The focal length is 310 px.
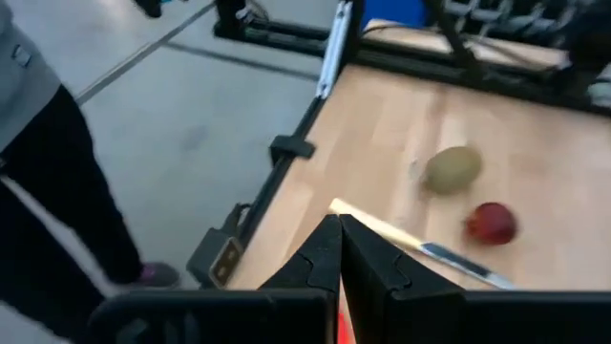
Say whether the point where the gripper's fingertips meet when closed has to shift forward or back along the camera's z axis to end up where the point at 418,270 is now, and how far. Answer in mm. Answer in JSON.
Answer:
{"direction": "back", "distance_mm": 45}

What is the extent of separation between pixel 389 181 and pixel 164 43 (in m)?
2.29

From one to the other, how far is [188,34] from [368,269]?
8.435ft

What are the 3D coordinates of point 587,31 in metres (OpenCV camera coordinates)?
(0.379, -0.192, 0.412)

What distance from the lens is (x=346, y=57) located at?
548mm

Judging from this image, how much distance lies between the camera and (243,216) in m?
0.37

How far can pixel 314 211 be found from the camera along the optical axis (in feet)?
1.22

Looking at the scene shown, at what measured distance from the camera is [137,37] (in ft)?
7.25

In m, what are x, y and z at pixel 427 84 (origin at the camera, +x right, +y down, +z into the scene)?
(0.208, -0.153, 0.528)

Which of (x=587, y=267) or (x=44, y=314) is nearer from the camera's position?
(x=587, y=267)

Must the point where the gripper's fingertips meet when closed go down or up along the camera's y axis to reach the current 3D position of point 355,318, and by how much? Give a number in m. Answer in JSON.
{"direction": "down", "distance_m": 0.020}

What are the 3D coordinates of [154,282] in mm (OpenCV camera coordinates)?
(-535, 382, 1070)

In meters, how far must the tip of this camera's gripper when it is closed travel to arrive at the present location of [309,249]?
0.04

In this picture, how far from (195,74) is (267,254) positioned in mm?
1867

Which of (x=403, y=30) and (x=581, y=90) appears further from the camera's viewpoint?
(x=403, y=30)

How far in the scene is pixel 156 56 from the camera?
2.06 m

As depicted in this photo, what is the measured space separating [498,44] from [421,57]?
0.588 ft

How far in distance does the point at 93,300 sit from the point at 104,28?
2.26 meters

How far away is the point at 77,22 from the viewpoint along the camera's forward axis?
2.35m

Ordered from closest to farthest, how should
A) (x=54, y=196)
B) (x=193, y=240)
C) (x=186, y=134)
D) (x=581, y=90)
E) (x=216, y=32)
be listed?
(x=581, y=90) < (x=216, y=32) < (x=54, y=196) < (x=193, y=240) < (x=186, y=134)

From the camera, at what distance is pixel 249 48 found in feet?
7.01

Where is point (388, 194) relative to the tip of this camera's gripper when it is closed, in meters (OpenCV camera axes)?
(0.092, 0.008, 0.277)

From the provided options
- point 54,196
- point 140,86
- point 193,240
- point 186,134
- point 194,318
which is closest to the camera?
point 194,318

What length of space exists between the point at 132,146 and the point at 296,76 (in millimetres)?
1011

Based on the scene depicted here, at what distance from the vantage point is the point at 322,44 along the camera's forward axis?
0.57 metres

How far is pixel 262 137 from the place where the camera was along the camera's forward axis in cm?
157.1
